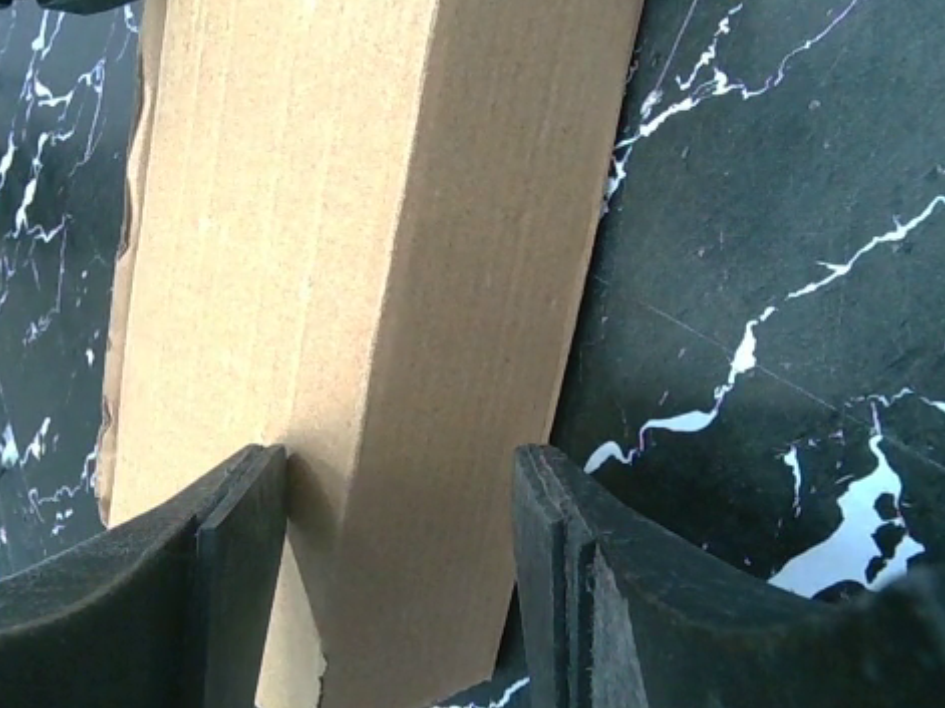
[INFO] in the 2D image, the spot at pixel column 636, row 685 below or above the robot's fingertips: below
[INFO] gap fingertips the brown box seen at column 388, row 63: 2.8 in
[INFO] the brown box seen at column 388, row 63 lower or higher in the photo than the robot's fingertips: higher
